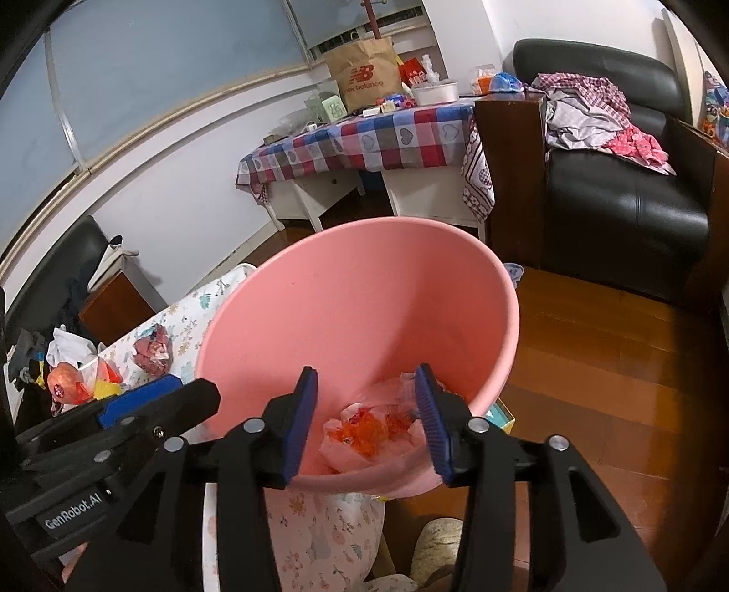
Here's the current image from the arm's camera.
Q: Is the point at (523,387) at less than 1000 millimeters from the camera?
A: Yes.
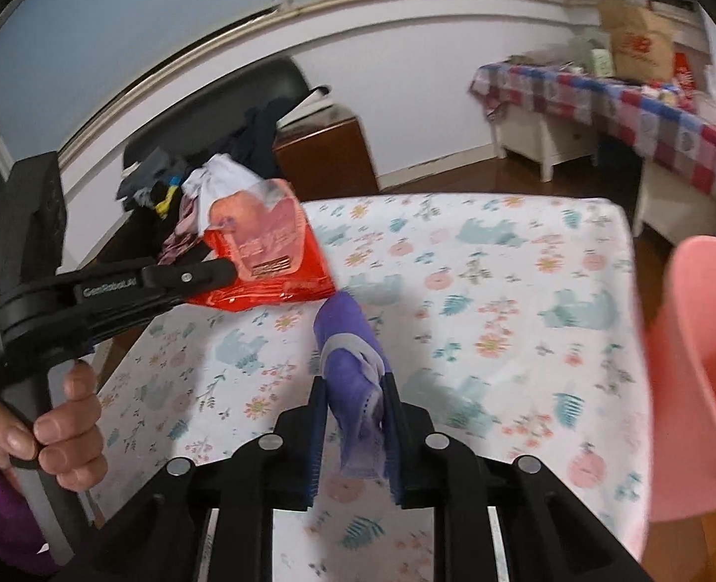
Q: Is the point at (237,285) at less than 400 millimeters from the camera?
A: Yes.
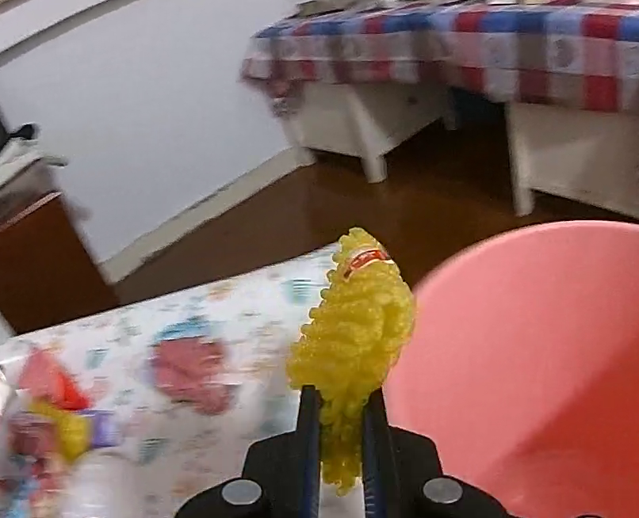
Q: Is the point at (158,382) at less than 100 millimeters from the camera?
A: No.
